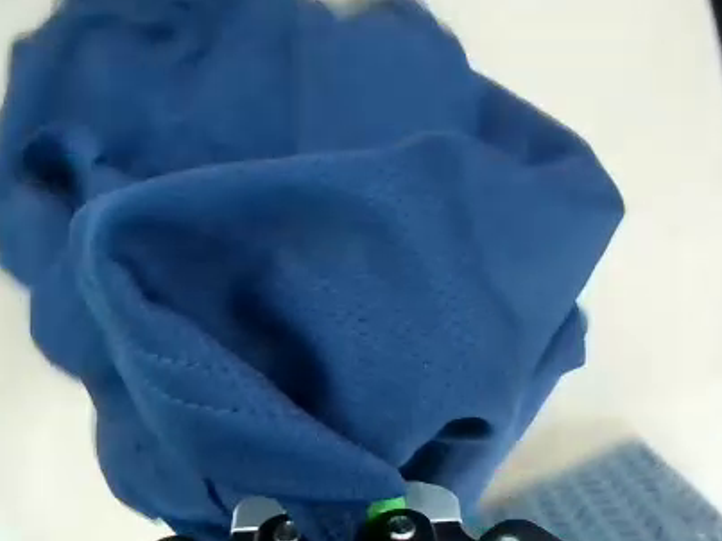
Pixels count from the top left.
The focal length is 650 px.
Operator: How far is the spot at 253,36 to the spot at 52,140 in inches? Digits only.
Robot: 3.8
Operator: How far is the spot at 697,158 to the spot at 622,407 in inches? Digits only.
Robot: 7.4
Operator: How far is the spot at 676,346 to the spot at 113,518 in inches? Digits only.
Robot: 16.6
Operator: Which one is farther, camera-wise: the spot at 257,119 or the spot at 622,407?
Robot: spot at 622,407
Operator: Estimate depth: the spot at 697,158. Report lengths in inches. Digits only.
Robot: 15.2
